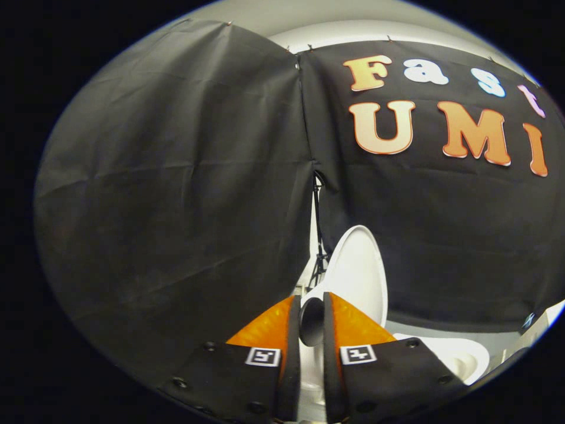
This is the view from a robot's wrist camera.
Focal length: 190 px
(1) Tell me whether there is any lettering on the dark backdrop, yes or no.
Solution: Yes, there is.
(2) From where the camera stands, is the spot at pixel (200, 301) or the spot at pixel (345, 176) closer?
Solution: the spot at pixel (200, 301)
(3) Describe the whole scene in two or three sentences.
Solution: A fisheye view looks past a gripper with black and orange fingers, each side carrying a small black-and-white marker. Behind it is a smooth white object, and dark cloth hangs across the background. Colorful letters reading "Fast UMI" are attached to the cloth on the right.
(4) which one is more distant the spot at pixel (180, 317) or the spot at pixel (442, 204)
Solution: the spot at pixel (442, 204)
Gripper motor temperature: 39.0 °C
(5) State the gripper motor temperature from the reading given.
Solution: The gripper motor temperature is 39.0 °C.
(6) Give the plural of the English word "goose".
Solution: Geese
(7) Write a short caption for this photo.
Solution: Gripper before a black "Fast UMI" backdrop
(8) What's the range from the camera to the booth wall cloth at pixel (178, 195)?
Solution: 58.2 centimeters
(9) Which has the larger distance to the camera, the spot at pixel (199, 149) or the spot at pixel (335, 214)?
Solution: the spot at pixel (335, 214)
